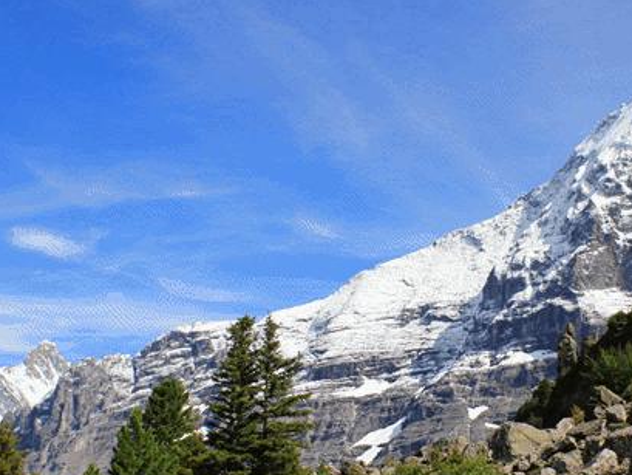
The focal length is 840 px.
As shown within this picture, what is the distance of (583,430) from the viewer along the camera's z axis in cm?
4133

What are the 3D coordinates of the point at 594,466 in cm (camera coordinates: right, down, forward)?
(1185, 977, 3386)

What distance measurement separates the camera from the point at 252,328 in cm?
3884

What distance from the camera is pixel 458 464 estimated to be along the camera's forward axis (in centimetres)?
3877

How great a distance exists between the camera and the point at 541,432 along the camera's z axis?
44.8 metres

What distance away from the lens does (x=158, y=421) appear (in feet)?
138

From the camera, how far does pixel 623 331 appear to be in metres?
71.2

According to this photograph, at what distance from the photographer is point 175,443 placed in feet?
128

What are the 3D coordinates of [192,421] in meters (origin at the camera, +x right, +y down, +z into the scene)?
(-5.94, 9.20, 42.32)

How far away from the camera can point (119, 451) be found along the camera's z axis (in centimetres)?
3289

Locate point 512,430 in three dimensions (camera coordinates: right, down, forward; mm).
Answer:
(10604, 10452, 43574)

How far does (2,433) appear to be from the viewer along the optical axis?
48.3 metres
